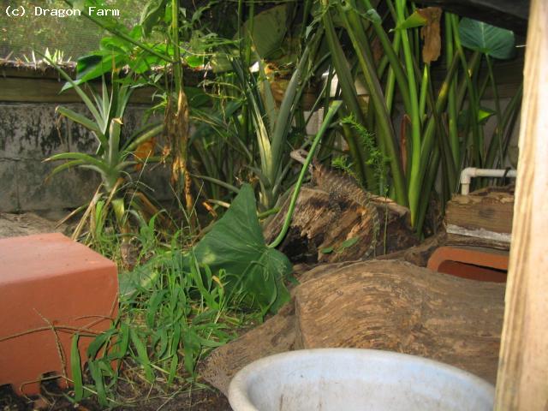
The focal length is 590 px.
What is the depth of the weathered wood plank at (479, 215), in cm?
212.1
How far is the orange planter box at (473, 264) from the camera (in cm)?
216.0
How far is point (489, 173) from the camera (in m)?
2.469
